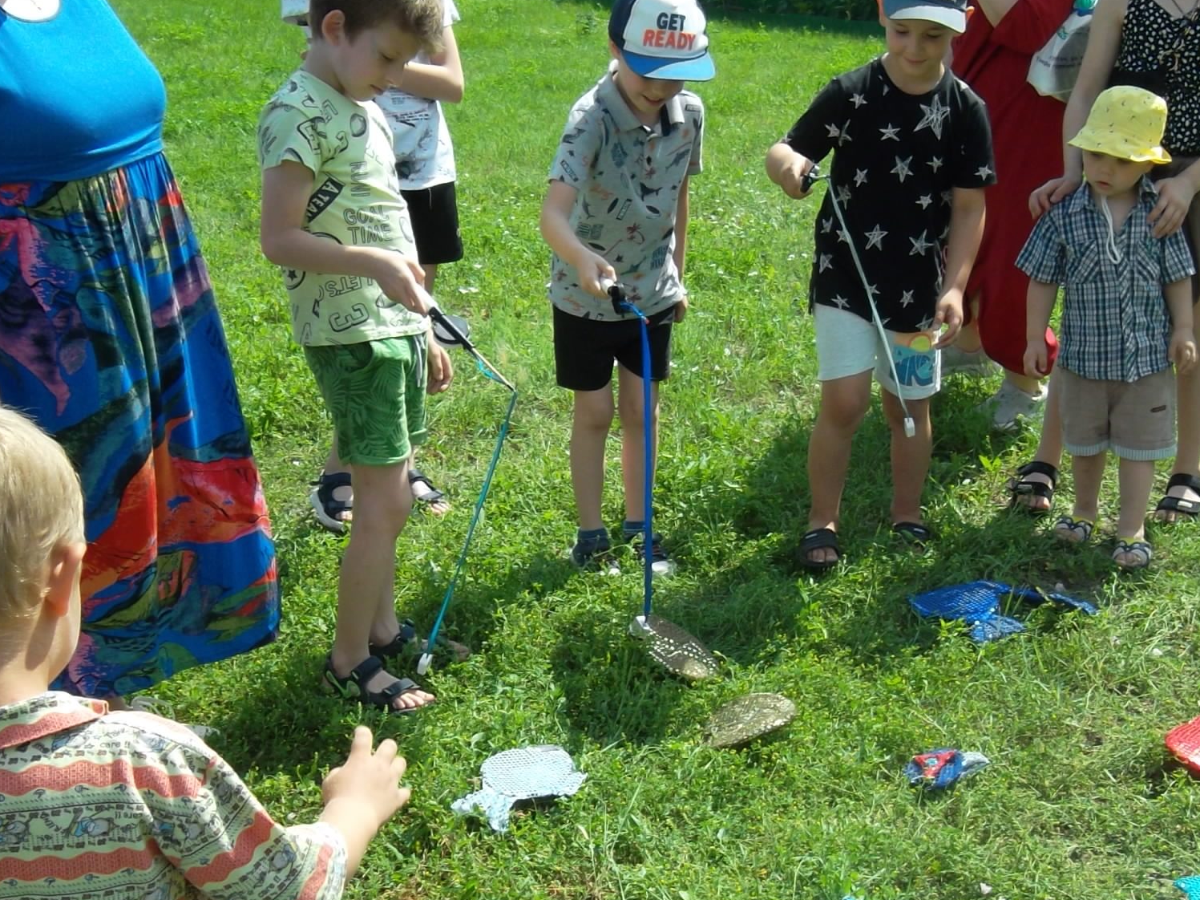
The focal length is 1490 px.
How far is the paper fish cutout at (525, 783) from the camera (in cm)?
346.3
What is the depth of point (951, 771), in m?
3.521
